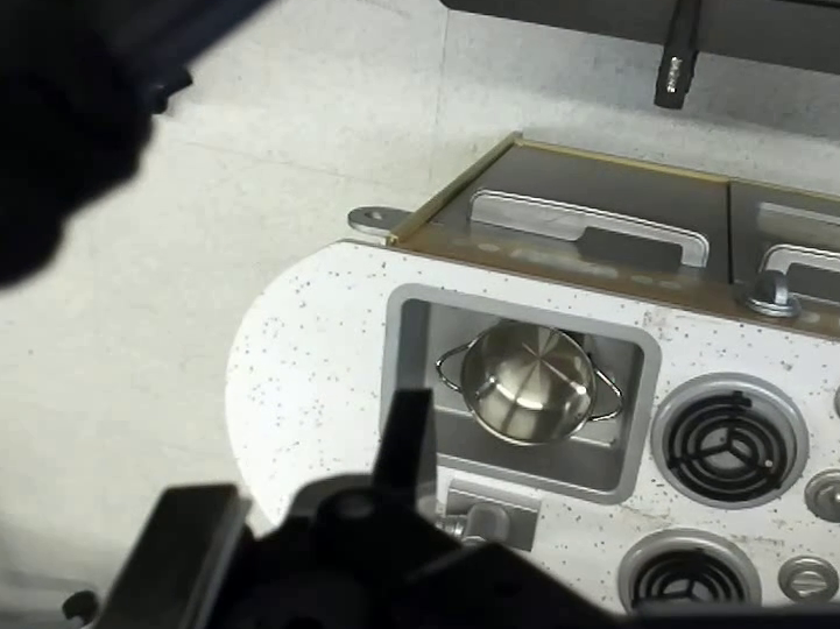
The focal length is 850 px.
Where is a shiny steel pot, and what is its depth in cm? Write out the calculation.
Pixel: (528, 381)
Edge pixels: (486, 330), (570, 436)
Apparent size = sqrt((570 - 486)^2 + (436 - 330)^2) = 135 px
Actual size ≈ 13.3 cm
Distance = focal length * actual size / apparent size = 850 * 13.3 / 135 = 83.7 cm
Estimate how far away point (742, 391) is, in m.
0.742
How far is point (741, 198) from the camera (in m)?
1.094
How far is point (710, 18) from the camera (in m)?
0.496
